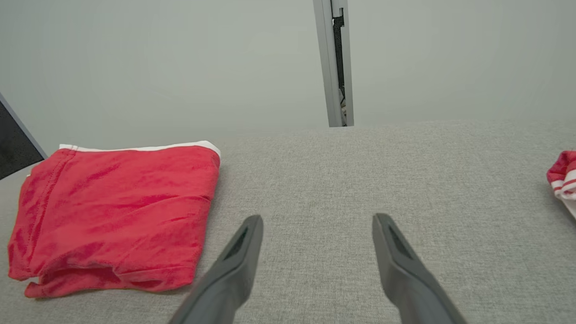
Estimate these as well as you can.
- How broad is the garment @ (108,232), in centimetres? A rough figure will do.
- That'd be about 15 cm.
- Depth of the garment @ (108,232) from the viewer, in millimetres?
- Estimated at 211 mm.
